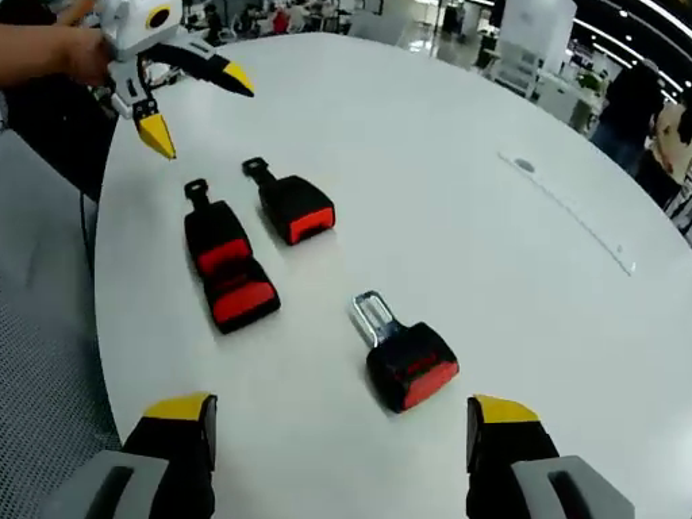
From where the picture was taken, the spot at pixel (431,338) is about 18.6 centimeters away.
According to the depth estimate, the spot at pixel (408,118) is 47.1 centimeters from the camera.
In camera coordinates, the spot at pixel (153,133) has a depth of 20.1 centimeters.
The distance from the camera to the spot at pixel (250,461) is 14.6 centimeters.
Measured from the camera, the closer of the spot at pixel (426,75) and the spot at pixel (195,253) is the spot at pixel (195,253).
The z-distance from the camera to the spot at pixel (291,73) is 64.3 centimeters.
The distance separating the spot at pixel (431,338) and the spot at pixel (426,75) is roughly 84.9 centimeters.
